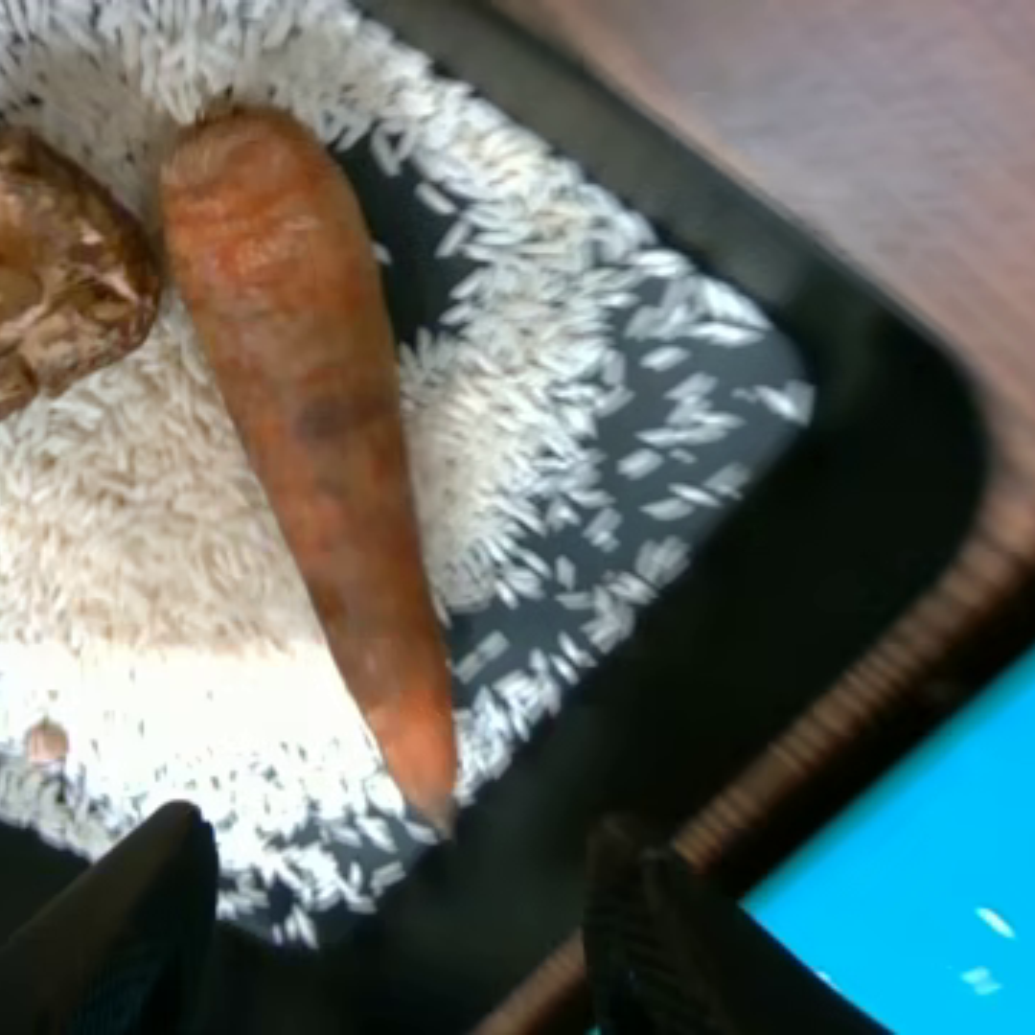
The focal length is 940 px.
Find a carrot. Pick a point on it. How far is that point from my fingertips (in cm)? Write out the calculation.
Where the fingertips would meet: at (393, 850), depth ≈ 9.5 cm
Carrot: at (268, 242), depth ≈ 11.7 cm
Forward = object depth − fingertip depth = 11.7 − 9.5 = 2.2 cm
Right of the fingertips ≈ -1.6 cm
Down from the fingertips ≈ -6.9 cm
Straight-line distance = √(forward² + right² + down²) = √(2.2² + (-1.6)² + (-6.9)²) = 7.4 cm
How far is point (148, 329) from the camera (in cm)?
13.4
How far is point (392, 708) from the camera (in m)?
0.15
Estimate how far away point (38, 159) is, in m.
0.12
